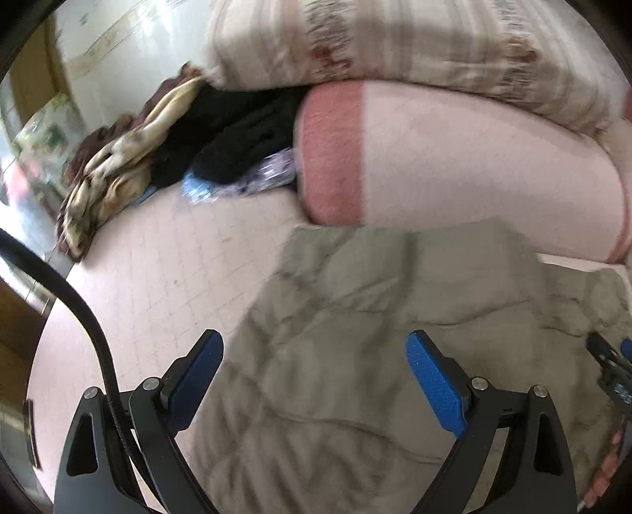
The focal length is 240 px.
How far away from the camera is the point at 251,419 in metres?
0.16

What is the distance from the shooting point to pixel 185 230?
1.177ft

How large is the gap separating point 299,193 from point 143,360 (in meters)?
0.36

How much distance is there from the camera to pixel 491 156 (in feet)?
0.82

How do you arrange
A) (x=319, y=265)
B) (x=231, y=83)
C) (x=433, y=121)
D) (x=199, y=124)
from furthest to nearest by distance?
1. (x=199, y=124)
2. (x=231, y=83)
3. (x=433, y=121)
4. (x=319, y=265)

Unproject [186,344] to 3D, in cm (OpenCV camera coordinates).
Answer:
(-15.4, 9.5, 25.2)

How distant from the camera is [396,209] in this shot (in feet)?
1.09

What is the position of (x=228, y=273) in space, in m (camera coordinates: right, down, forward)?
(-0.116, 0.012, 0.310)

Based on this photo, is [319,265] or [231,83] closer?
[319,265]

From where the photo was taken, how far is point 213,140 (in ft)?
1.31

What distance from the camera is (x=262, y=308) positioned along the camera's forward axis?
0.22m

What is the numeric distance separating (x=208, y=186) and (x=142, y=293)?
220mm

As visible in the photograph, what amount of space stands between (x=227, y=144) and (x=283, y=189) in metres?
0.14

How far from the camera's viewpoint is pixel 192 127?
40.1cm

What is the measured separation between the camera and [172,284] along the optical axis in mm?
304

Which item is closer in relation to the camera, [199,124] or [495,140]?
[495,140]

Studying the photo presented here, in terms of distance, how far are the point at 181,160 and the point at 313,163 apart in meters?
0.31

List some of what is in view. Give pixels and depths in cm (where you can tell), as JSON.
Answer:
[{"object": "pink sofa seat", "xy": [170, 261], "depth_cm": 32.7}, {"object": "olive quilted puffer jacket", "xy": [395, 336]}, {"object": "plastic bag", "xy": [199, 188], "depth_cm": 39.6}]
